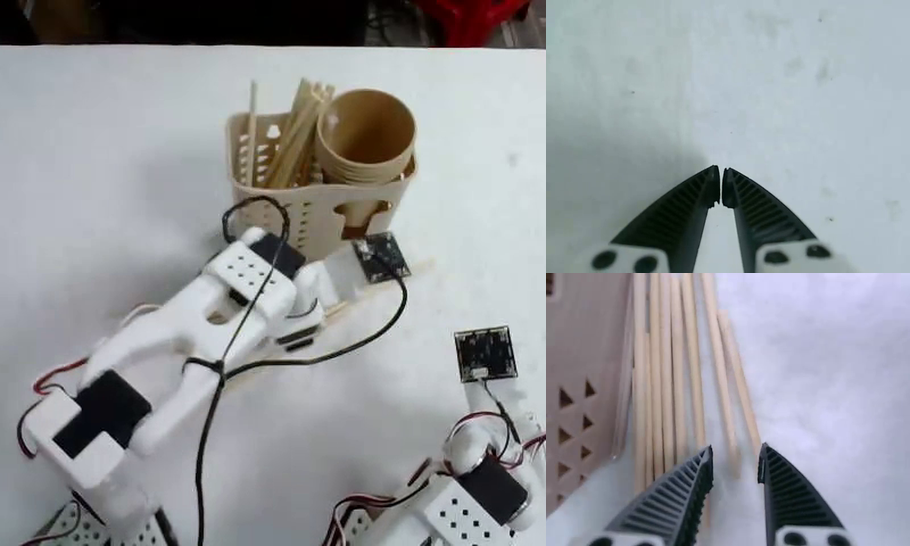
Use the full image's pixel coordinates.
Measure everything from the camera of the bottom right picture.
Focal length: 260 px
Range to the loose wooden chopsticks at [676, 380] (meters)?
=> 0.143 metres
In three-dimensional space, how far apart are the spot at [569, 524] and the loose wooden chopsticks at [676, 380] (meters)?
=> 0.131 metres
How far does the camera sit from the spot at [569, 524] (meters)?
=> 0.179 metres
From the viewpoint of this shot, is the spot at [871, 375] under 0.19 metres away? (yes/no)
=> Yes
What's the distance between the spot at [871, 375] and the spot at [737, 335] (meters)?
=> 0.070 metres
